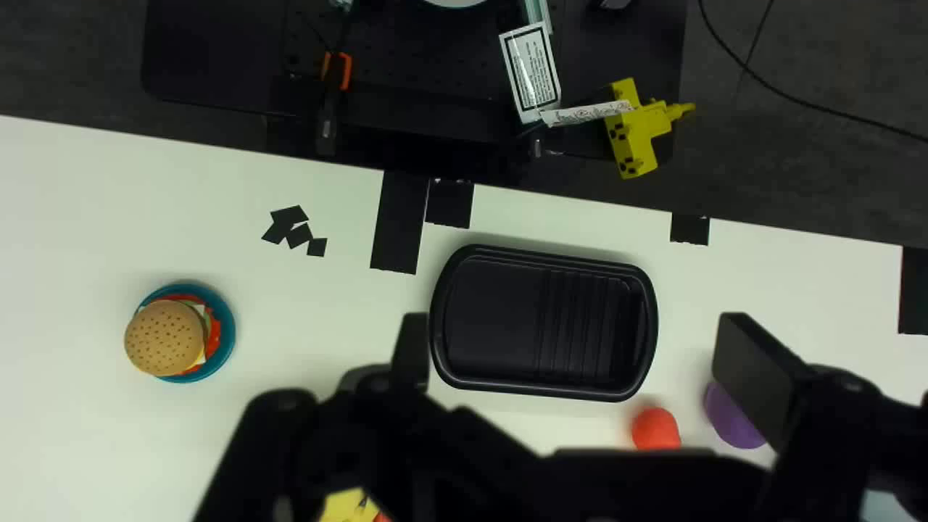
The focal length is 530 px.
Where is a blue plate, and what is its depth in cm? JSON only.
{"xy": [188, 288], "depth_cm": 54.0}
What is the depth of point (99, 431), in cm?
53.9
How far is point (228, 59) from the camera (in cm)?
54.9
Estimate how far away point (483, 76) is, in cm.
59.4
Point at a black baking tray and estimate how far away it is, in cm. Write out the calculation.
Location: (542, 317)
Endpoints: (430, 313), (656, 333)
Size in the image = sqrt((656 - 430)^2 + (333 - 313)^2) = 227 px
Real size: about 25.5 cm
Depth = focal length * real size / size in the image = 530 * 25.5 / 227 = 59.5 cm
